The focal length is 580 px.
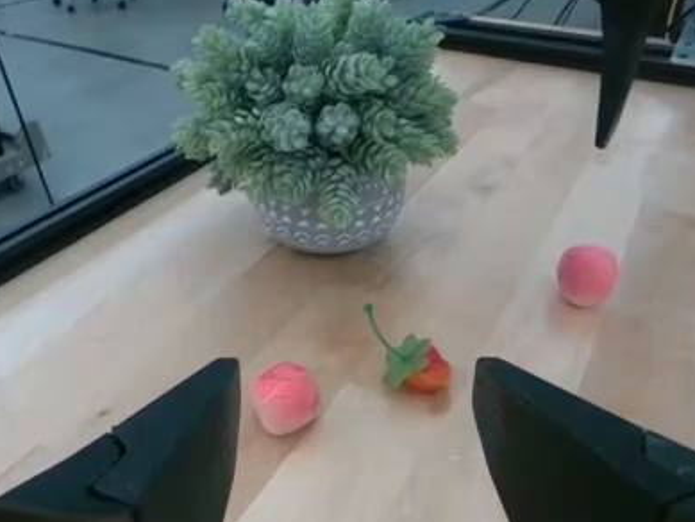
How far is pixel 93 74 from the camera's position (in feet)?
9.84

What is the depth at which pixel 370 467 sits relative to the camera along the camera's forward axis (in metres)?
0.23

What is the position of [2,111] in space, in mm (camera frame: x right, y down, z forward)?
(-1338, -579, 2175)

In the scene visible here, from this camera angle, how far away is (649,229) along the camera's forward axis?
38.3 centimetres

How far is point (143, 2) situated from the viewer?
4052 millimetres

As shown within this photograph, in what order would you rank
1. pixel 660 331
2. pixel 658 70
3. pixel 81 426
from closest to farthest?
pixel 81 426 < pixel 660 331 < pixel 658 70

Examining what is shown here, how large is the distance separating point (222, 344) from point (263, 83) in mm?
130

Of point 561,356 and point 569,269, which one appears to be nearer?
point 561,356

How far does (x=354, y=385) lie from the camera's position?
0.874 ft

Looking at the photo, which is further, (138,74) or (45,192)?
(138,74)

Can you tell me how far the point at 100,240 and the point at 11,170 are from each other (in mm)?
1952

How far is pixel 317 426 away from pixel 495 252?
0.17 m

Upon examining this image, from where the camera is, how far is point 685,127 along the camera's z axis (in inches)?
20.38

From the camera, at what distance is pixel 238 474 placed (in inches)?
8.84

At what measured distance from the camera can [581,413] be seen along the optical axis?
8.1 cm

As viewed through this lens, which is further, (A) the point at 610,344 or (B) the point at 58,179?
(B) the point at 58,179

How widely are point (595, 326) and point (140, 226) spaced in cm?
28.0

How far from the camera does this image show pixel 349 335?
29.5 centimetres

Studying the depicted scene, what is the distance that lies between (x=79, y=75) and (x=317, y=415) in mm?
3225

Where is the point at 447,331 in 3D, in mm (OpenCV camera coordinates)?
(50, 36, 298)

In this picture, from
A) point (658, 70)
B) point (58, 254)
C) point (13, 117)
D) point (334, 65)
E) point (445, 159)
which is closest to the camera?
point (334, 65)

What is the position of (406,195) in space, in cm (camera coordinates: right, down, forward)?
(4.1, -4.6, 41.6)

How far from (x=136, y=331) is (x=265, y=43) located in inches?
6.23
